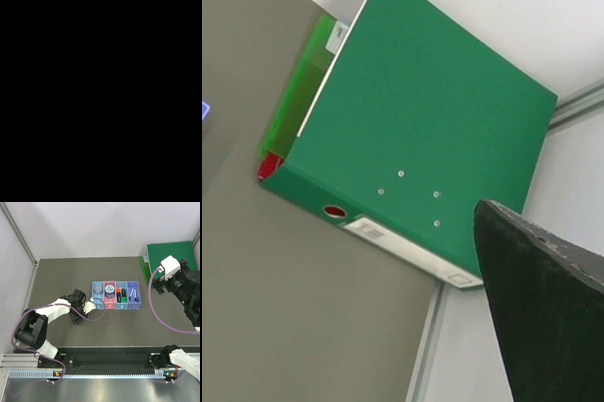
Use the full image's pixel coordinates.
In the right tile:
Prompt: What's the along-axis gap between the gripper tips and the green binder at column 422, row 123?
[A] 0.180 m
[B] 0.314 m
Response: [B] 0.314 m

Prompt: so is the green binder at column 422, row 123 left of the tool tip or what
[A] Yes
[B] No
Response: [B] No

